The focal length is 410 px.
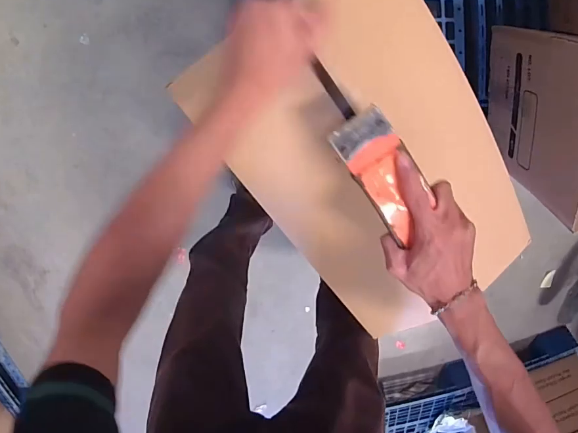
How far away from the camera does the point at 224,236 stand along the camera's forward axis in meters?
0.824

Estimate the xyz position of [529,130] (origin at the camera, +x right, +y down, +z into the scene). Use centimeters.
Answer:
(47.9, -15.6, 68.7)

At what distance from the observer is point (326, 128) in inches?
16.93

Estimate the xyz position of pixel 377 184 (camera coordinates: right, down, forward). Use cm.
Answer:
(8.0, -2.8, 36.1)

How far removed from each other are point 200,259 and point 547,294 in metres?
1.410

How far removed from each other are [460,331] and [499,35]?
0.693 metres

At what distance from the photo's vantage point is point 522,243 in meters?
0.579

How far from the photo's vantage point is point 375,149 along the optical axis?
0.360 meters

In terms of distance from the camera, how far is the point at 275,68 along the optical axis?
1.094ft

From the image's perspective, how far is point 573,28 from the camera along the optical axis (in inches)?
26.32

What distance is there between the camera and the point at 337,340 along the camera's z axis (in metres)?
0.760

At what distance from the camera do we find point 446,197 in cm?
37.4

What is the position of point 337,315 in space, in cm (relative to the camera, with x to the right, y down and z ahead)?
(10.8, 21.7, 86.1)

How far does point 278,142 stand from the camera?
0.452 metres
